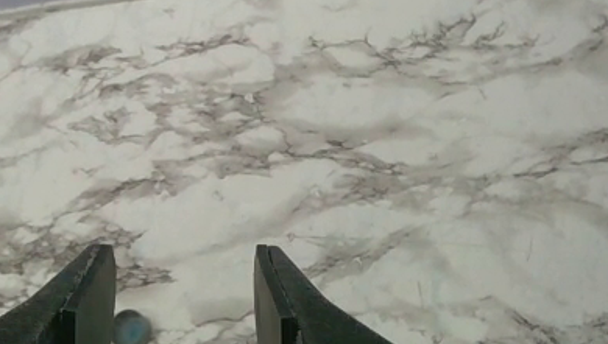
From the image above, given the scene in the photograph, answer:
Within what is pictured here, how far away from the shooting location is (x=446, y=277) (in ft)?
1.674

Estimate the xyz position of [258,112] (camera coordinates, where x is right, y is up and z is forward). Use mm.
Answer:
(-44, 54, 623)

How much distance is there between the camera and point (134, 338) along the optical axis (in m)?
0.532

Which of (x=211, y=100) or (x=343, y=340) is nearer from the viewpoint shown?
(x=343, y=340)

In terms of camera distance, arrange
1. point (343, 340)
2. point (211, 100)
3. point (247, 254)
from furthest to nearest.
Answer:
point (211, 100) > point (247, 254) > point (343, 340)

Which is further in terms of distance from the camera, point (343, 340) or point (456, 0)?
point (456, 0)

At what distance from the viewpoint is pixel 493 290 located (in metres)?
0.500

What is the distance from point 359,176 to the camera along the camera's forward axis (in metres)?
0.567

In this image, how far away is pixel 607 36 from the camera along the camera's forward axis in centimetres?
58.2

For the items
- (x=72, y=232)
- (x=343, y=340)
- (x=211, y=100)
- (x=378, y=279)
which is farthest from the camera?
(x=211, y=100)

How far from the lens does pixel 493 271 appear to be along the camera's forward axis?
1.659ft

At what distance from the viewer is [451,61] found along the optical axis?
603 millimetres

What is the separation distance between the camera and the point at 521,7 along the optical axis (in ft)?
2.021

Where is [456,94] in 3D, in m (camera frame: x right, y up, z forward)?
(0.124, 0.065, 0.587)

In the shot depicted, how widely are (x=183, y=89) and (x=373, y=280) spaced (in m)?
0.272

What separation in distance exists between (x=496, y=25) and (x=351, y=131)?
0.514 feet

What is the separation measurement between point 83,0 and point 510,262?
0.542m

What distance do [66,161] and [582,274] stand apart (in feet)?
1.503

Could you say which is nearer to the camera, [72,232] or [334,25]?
[72,232]

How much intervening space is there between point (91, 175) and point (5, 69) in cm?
20.8

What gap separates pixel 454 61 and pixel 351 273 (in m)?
0.209

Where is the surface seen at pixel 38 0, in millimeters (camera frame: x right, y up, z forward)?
(-317, 205, 774)

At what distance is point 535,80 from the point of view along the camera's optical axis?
22.73 inches
